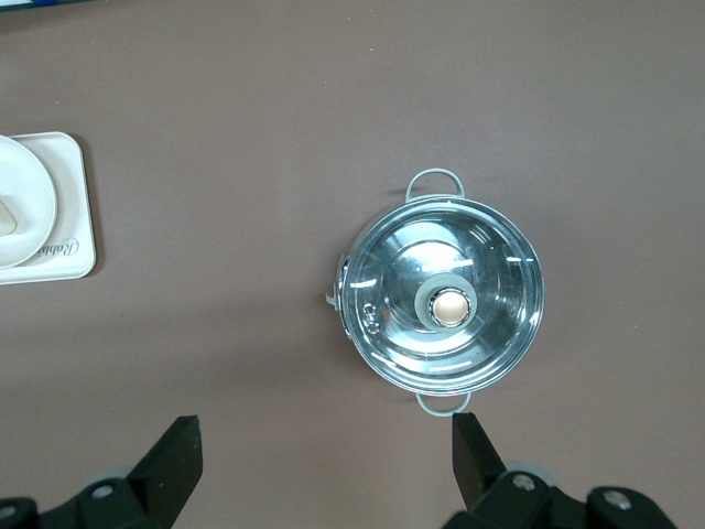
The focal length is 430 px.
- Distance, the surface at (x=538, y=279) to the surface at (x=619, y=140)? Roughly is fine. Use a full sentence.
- The segment joining the surface at (x=538, y=279) and the surface at (x=619, y=140) has a length of 27 cm.
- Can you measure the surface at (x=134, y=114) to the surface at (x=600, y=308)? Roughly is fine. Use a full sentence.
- distance from the surface at (x=134, y=114) to the surface at (x=600, y=308) is roughly 75 cm
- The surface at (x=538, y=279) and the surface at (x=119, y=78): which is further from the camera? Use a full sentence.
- Of the surface at (x=538, y=279) and the surface at (x=119, y=78), the one sitting further away is the surface at (x=119, y=78).
